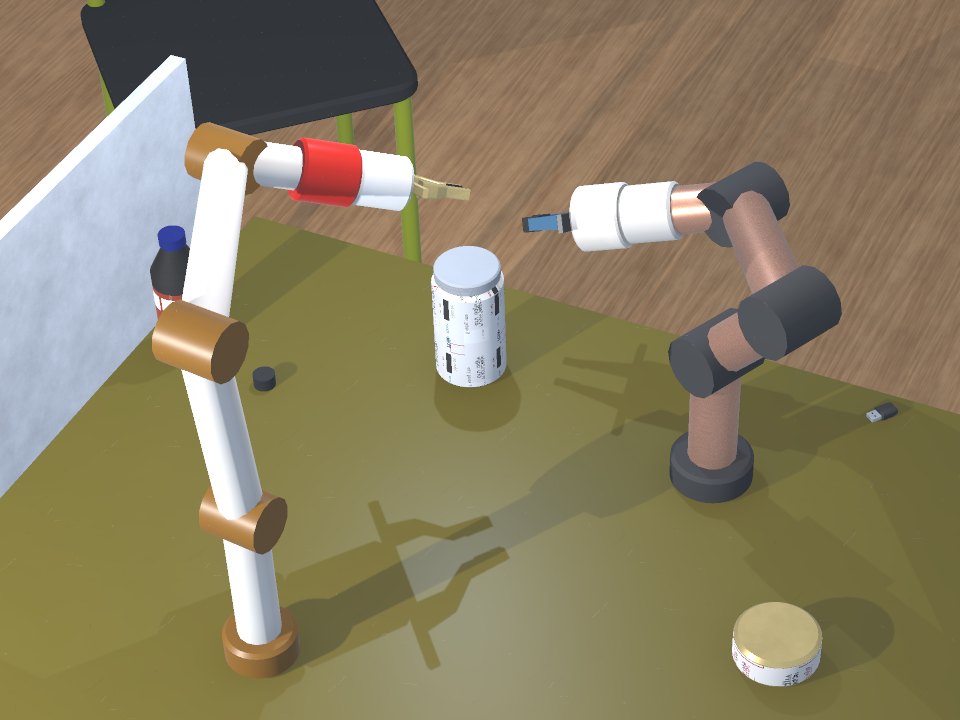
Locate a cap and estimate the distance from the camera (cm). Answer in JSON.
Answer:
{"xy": [264, 378], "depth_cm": 248.2}

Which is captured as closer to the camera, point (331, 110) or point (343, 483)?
point (343, 483)

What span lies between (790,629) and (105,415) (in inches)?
31.58

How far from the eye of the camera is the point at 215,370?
74.18 inches

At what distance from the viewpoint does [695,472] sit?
232.0 cm

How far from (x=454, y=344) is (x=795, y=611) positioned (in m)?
0.501

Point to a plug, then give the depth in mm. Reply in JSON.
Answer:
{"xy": [882, 412], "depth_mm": 2417}

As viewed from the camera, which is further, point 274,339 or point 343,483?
point 274,339

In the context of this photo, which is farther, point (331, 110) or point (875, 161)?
point (875, 161)

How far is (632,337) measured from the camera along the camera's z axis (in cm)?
253.8

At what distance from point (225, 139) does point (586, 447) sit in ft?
1.753

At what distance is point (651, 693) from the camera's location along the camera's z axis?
7.035 ft

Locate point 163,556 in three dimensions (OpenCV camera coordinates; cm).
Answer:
(-32.5, 20.2, 230.2)

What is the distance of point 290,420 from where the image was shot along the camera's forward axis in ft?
8.043

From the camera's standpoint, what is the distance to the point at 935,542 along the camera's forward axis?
2282 millimetres

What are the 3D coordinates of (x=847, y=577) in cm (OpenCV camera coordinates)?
(36.9, 21.8, 225.0)

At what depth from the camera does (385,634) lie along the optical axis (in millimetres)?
2212

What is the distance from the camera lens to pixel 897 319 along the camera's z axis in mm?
3571

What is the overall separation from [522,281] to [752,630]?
1.580 m
